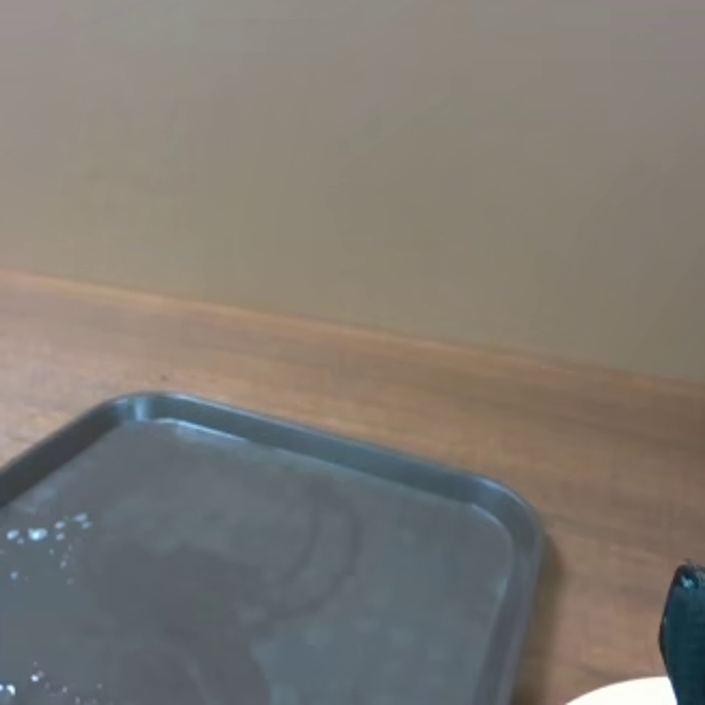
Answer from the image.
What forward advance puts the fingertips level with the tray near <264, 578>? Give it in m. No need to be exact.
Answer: approx. 0.20 m
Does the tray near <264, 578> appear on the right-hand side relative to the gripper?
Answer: no
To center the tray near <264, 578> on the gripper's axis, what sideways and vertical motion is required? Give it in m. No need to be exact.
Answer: left by 0.03 m; down by 0.19 m
